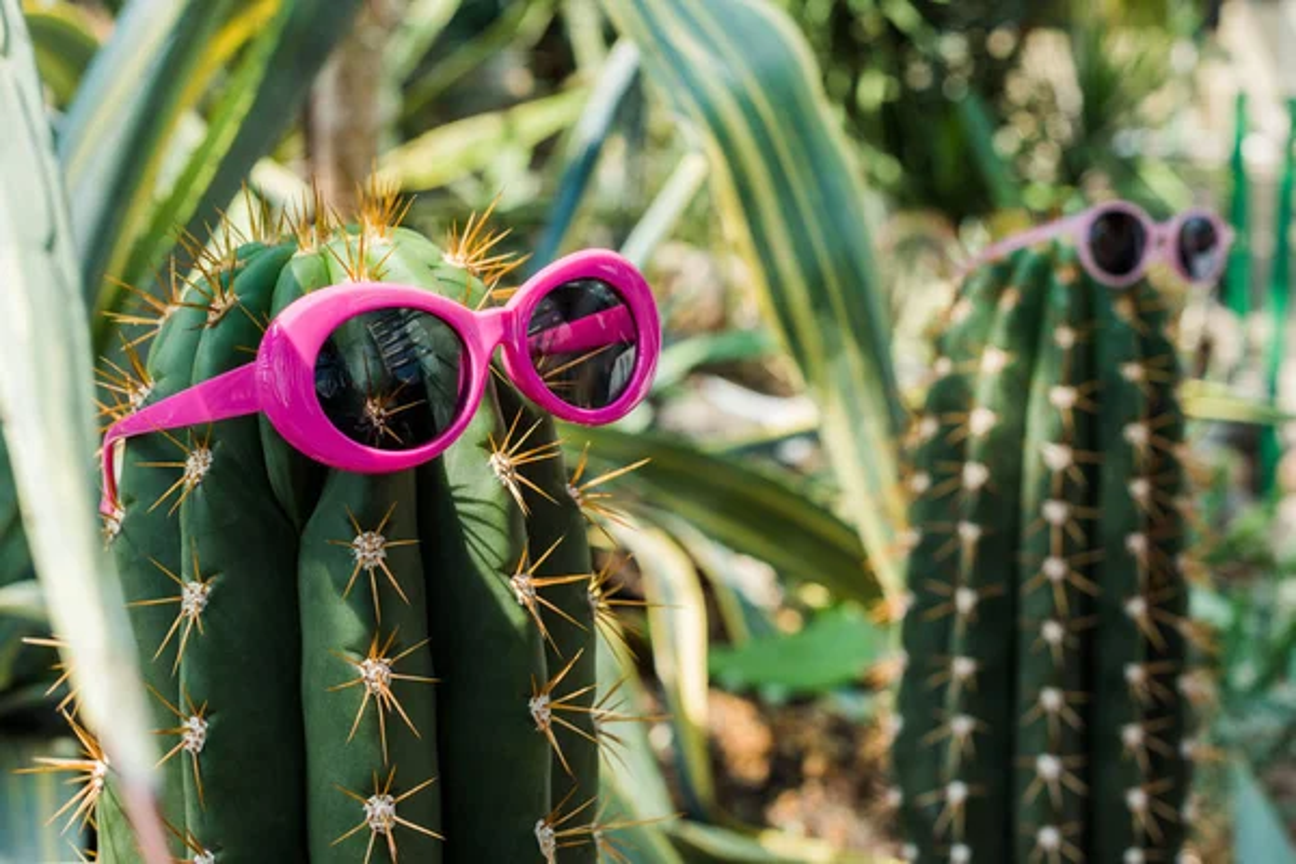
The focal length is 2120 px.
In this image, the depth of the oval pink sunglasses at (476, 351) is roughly 598 mm.
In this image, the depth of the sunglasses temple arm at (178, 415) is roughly 599 mm.
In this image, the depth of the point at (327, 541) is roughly 594 mm.
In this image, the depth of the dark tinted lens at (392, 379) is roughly 595 mm.
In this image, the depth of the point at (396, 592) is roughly 599 mm.
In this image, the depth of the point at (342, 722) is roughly 593 mm.
